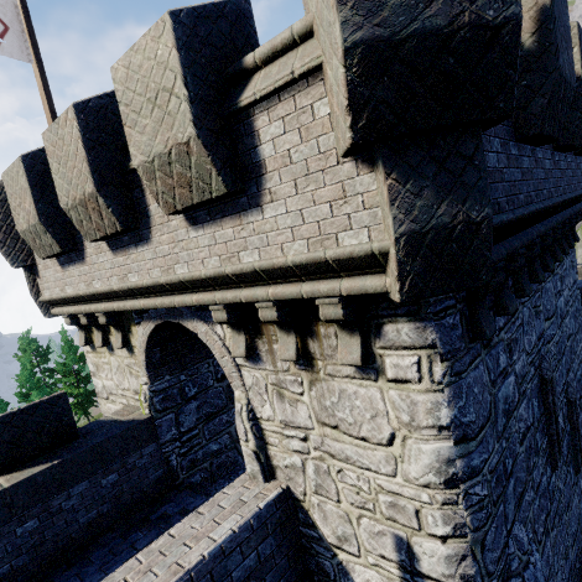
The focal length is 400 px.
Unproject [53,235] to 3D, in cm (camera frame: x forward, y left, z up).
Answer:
(777, 439, 103)

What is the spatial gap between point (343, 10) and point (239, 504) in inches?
238

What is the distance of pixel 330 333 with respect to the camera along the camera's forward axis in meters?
4.79

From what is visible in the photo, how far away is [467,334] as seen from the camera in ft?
14.1

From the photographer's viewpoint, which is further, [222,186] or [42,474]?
[42,474]

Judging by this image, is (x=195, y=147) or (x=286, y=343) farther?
(x=286, y=343)

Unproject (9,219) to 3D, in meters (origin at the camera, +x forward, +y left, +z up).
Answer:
(9.76, 6.50, 1.65)

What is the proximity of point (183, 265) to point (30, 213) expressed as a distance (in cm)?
408

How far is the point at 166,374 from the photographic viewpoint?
8.64m

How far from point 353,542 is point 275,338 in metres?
3.00

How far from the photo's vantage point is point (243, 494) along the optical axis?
19.9 feet

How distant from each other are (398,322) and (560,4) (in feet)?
13.5

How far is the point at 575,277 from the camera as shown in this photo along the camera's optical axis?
1029cm

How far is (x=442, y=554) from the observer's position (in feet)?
14.4

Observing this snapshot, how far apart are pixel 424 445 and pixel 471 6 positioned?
13.1 feet

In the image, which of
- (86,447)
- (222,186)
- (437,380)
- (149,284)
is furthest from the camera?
(86,447)

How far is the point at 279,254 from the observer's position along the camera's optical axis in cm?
439

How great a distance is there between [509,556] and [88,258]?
27.1 ft

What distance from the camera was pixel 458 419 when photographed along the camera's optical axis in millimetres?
4140

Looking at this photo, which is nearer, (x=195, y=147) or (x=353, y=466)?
(x=195, y=147)

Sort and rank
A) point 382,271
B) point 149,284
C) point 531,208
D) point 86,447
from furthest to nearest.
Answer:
point 86,447 > point 149,284 > point 531,208 > point 382,271

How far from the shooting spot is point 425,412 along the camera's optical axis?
416cm

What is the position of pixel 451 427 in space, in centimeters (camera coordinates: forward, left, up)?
(410, -172, -146)
